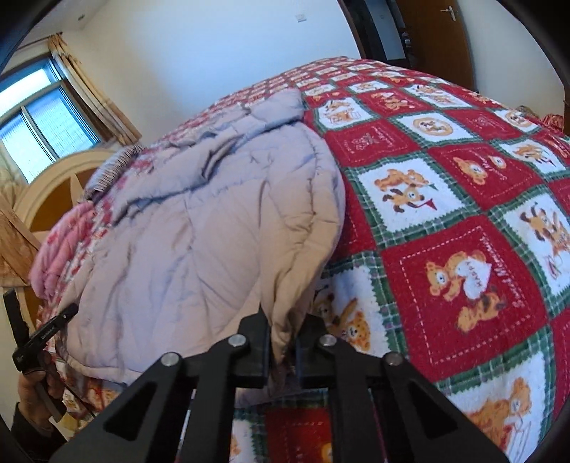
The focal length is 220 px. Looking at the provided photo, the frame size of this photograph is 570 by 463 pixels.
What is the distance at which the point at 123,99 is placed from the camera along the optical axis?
1.507 meters

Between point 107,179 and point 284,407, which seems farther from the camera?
point 107,179

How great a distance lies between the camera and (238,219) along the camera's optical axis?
0.203 meters

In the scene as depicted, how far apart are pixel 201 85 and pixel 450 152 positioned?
2.322 metres

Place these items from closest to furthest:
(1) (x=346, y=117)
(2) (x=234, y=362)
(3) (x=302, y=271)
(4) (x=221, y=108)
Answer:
1. (2) (x=234, y=362)
2. (3) (x=302, y=271)
3. (1) (x=346, y=117)
4. (4) (x=221, y=108)

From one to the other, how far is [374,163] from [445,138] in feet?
0.344

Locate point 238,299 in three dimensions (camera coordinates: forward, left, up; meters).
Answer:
(0.156, 0.029, -0.041)

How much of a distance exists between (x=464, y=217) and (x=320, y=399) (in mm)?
168

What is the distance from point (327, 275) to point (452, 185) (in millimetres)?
142

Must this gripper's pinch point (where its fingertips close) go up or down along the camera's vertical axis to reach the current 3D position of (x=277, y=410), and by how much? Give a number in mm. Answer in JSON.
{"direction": "down", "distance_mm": 70}

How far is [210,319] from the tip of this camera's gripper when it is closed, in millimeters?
63

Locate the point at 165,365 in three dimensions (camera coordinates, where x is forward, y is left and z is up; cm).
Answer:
(6.3, 4.1, -4.5)

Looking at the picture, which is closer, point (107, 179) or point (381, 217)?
point (381, 217)

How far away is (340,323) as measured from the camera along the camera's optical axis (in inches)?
5.11

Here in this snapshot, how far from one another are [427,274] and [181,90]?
245.5cm

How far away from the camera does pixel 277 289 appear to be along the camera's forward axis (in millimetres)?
94

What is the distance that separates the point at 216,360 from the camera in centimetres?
6.7

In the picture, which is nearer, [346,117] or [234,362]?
[234,362]

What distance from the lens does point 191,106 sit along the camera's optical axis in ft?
5.911

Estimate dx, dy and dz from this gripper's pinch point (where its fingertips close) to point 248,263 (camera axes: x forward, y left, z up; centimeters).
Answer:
(4.0, 2.4, 2.1)

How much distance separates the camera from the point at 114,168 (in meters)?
1.174

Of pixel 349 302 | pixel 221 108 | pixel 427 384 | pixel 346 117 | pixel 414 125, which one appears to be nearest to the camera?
pixel 427 384

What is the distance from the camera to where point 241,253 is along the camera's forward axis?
17.8cm

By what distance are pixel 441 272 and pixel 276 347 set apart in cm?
11.8

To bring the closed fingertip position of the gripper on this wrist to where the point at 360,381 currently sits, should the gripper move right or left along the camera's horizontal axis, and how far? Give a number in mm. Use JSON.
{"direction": "right", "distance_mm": 25}

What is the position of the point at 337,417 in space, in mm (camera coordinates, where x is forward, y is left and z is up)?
(46, -17, -50)

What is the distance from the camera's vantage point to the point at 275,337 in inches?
3.34
